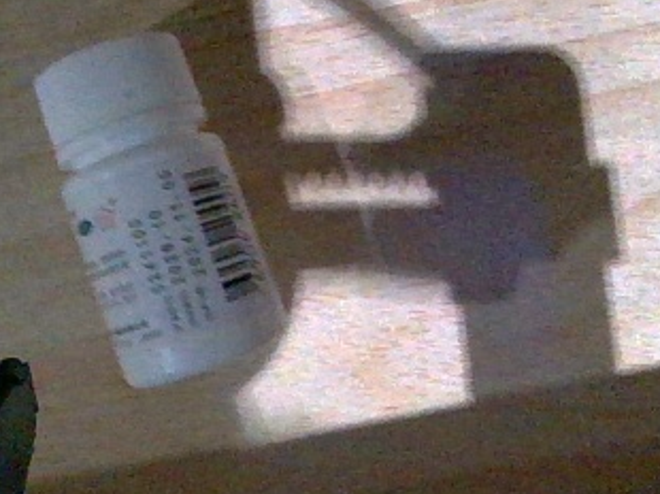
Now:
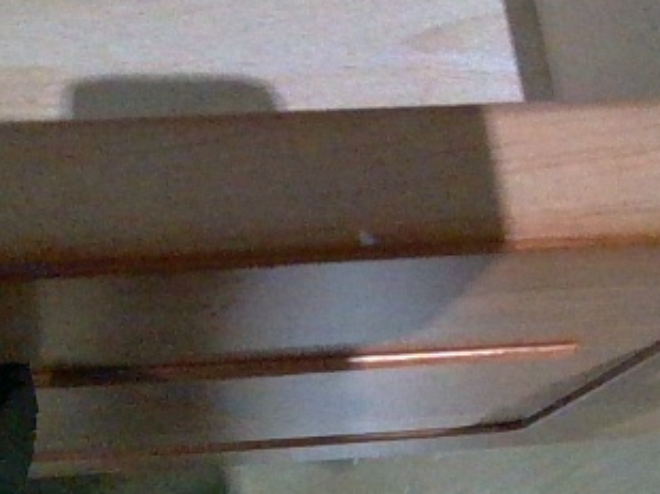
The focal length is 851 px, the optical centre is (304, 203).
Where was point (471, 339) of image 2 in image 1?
out of view
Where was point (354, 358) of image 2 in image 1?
out of view
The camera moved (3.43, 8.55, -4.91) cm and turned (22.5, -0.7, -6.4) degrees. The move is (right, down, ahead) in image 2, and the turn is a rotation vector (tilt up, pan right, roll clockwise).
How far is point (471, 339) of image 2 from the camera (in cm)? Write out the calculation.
Same point in image 1: out of view, so can't triangulate
Estimated depth ≈ 10.7 cm
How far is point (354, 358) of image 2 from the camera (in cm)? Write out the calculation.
Same point in image 1: out of view, so can't triangulate
Estimated depth ≈ 11.2 cm
